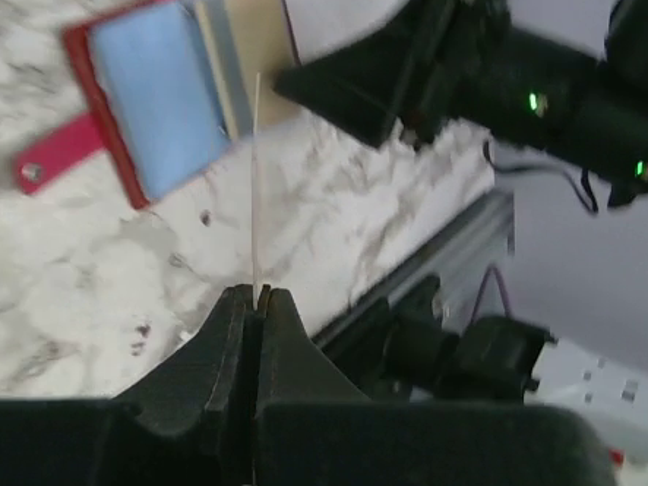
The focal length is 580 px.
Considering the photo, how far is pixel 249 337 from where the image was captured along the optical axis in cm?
10.7

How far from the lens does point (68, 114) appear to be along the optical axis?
0.278m

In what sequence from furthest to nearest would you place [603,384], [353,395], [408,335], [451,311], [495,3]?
[451,311], [408,335], [603,384], [495,3], [353,395]

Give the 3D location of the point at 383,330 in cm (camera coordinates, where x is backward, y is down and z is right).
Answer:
(-55.0, 8.2, 5.6)

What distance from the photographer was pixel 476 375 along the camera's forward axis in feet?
1.574

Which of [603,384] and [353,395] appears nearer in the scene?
[353,395]

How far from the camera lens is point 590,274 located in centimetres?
75.1

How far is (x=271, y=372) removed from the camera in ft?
0.291

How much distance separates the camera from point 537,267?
0.788m

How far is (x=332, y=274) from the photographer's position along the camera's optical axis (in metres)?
0.489

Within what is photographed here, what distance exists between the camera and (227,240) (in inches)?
15.07

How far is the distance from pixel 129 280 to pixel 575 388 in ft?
1.125

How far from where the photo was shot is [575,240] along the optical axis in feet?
2.438

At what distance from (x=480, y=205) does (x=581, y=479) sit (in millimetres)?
714

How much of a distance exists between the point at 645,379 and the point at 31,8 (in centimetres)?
48.3

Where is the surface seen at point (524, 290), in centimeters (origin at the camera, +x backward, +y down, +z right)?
(-81.3, 6.5, 27.6)

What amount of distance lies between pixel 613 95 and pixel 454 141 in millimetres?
356

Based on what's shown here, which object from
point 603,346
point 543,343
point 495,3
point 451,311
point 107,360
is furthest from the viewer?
point 603,346

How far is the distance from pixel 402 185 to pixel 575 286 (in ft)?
1.140

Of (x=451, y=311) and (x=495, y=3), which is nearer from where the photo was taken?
(x=495, y=3)

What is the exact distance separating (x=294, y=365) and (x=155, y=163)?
0.247m

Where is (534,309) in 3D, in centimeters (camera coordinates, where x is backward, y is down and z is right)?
(-81.7, 9.2, 29.1)

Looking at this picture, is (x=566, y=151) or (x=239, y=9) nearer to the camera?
(x=566, y=151)
